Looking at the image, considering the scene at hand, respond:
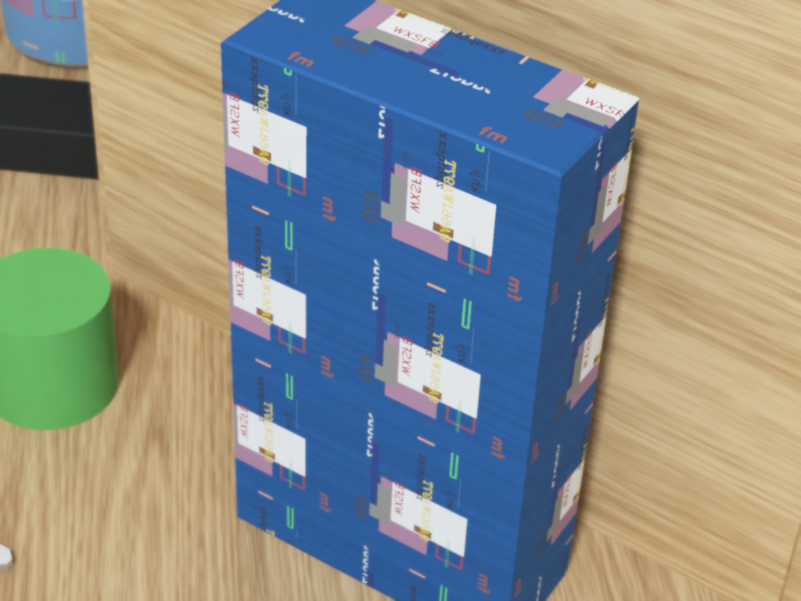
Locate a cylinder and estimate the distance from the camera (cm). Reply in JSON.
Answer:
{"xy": [55, 339], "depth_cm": 53.2}

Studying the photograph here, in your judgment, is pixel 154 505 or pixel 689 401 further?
pixel 154 505

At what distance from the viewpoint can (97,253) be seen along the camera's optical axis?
2.049 feet

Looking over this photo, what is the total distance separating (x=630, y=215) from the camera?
1.497 feet

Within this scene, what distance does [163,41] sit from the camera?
0.533 metres

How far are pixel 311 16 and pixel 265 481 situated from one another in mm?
149

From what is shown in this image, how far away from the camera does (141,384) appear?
57.3cm

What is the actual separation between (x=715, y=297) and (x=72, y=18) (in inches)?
13.45

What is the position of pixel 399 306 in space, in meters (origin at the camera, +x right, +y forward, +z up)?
(0.000, 0.435, -0.001)

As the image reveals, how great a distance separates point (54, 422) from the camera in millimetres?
554

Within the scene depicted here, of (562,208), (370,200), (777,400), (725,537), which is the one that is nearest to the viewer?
(562,208)

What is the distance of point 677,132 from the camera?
432mm

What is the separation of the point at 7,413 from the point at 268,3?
16.1 cm

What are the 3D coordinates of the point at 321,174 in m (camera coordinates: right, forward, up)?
(-0.020, 0.425, 0.031)

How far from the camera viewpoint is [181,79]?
0.537 metres

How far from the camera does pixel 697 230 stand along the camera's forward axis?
0.445 m

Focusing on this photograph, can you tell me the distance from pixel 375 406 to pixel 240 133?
83 mm

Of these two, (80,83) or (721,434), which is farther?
(80,83)
